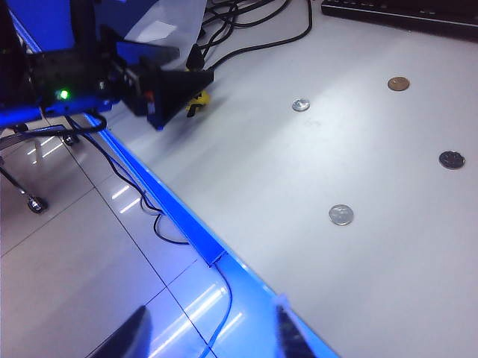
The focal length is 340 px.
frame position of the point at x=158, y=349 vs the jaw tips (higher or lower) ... Lower.
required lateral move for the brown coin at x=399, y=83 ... Right.
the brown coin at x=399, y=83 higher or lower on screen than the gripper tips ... Higher.
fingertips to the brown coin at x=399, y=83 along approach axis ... 28.5 centimeters.
